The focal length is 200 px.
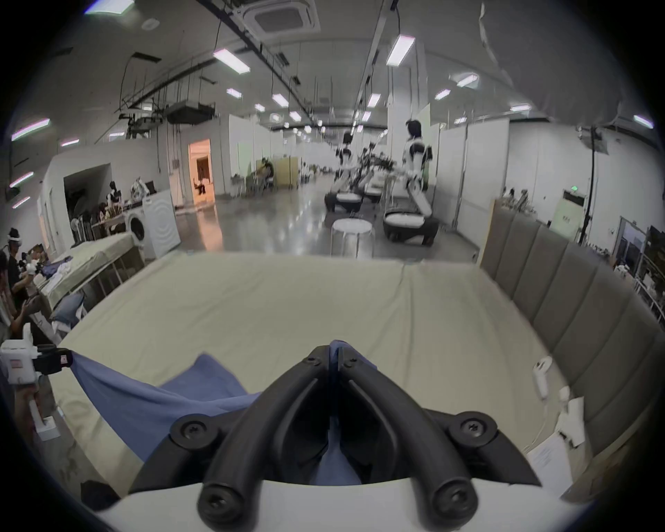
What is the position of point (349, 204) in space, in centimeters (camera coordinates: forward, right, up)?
(363.6, 33.9, 117.2)

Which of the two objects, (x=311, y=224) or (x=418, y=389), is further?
(x=311, y=224)

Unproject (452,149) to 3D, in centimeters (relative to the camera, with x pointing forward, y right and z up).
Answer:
(266.4, 212.7, 206.6)

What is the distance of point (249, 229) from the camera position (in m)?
3.173

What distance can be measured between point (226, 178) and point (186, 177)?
1.841 metres

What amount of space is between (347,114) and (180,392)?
8846 mm

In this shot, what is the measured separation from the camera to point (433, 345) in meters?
0.483

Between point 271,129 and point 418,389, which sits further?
point 271,129

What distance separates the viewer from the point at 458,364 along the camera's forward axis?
16.32 inches

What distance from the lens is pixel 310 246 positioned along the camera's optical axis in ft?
8.177

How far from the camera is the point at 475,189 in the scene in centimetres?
221.3

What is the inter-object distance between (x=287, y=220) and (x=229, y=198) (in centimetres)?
433.9

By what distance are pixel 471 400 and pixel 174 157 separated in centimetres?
893.9

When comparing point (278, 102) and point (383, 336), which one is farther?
point (278, 102)

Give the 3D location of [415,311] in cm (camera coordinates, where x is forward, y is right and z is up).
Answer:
(62.0, 28.1, -15.2)

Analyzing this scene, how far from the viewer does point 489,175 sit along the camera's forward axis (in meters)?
1.834

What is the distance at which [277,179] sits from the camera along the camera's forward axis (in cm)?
700.4

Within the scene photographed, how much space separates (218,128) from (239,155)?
4.534ft

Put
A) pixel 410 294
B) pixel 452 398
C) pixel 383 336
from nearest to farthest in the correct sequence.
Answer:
pixel 452 398 → pixel 383 336 → pixel 410 294

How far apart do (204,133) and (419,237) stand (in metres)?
7.858

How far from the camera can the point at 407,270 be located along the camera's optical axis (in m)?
0.874

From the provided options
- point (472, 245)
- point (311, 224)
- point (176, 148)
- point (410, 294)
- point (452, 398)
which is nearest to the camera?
point (452, 398)

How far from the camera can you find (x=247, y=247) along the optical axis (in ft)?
8.086
